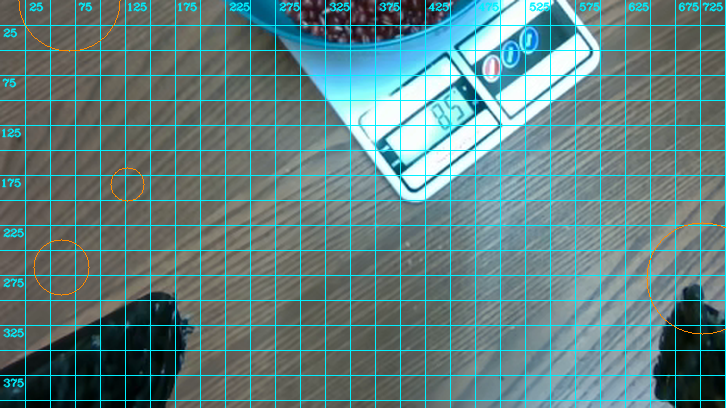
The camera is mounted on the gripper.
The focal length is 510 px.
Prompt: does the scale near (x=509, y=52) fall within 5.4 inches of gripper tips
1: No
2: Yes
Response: 1

